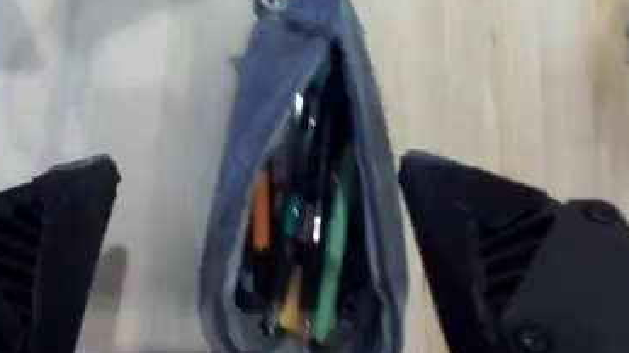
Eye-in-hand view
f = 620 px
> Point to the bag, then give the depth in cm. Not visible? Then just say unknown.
[303, 197], 36.5 cm
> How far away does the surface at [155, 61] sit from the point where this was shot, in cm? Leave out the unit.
39.4
